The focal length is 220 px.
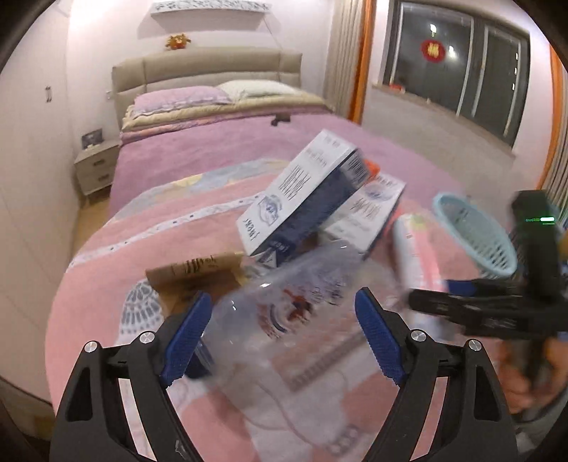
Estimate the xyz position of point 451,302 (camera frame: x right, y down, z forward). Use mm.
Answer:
(117, 47, 115)

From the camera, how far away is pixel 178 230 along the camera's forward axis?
235 mm

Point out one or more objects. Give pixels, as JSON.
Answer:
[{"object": "clear bottle", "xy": [294, 295]}]

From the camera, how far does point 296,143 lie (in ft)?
3.35

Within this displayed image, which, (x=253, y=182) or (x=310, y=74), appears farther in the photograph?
(x=310, y=74)

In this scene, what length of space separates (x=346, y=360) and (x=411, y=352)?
11.1 centimetres

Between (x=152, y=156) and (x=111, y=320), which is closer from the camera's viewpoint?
(x=111, y=320)

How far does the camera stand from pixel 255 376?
14.1 cm

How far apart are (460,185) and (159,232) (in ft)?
4.87

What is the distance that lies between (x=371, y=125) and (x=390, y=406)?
8.329 ft

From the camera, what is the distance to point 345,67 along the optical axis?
1857 millimetres

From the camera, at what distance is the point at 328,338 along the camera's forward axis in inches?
6.61

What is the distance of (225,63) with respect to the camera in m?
1.50

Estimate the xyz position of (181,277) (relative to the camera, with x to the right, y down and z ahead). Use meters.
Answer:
(-0.077, 0.031, 0.149)

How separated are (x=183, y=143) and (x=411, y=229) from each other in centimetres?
111.9

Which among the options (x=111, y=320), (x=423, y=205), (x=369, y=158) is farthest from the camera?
(x=369, y=158)

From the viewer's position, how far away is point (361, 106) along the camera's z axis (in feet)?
6.70

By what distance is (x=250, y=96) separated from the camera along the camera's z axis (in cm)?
140.3
